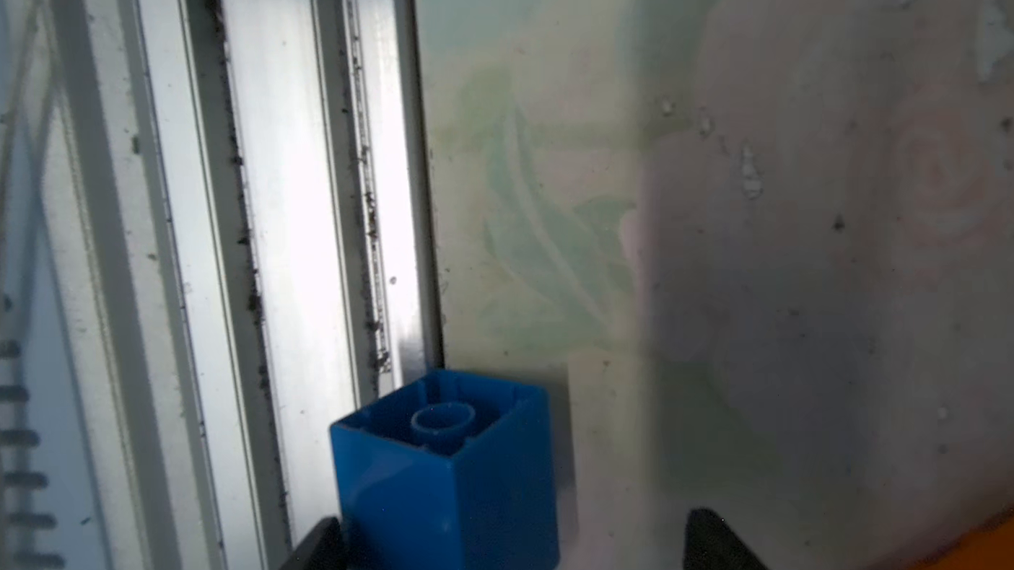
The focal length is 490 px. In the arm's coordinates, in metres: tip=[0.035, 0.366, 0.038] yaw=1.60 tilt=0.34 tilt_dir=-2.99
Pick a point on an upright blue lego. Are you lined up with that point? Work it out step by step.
Upright blue lego: at (450, 511)
Spot straight below the gripper: (505, 538)
Gap right in the picture ≈ -0.009 m
Gap up in the picture ≈ 0.010 m
Picture right, in the arm's axes = (cos(yaw), sin(yaw)) = (cos(1.60), sin(1.60)) = (-0.029, 1.000)
Picture up, in the arm's axes = (-sin(yaw), cos(yaw)) = (-1.000, -0.029)
Move = gap right · picture right + gap up · picture up = -0.009 · (-0.029, 1.000) + 0.010 · (-1.000, -0.029) = (-0.010, -0.009) m
Target = tip + move = (0.035, 0.366) + (-0.010, -0.009) = (0.025, 0.357) m
Distance to move = √((-0.010)² + (-0.009)²) = 0.013 m
Lined up (within 0.02 m)? 0.013 < 0.02, so yes
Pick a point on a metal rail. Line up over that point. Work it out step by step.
Metal rail: at (270, 183)
Spot straight below the gripper: (505, 538)
Gap right in the picture ≈ -0.056 m
Gap up in the picture ≈ 0.064 m
Picture right, in the arm's axes = (cos(yaw), sin(yaw)) = (cos(1.60), sin(1.60)) = (-0.029, 1.000)
Picture up, in the arm's axes = (-sin(yaw), cos(yaw)) = (-1.000, -0.029)
Move = gap right · picture right + gap up · picture up = -0.056 · (-0.029, 1.000) + 0.064 · (-1.000, -0.029) = (-0.062, -0.058) m
Target = tip + move = (0.035, 0.366) + (-0.062, -0.058) = (-0.027, 0.308) m
Distance to move = √((-0.062)² + (-0.058)²) = 0.085 m
Lined up before the move (within 0.02 m)? 0.085 ≥ 0.02, so no
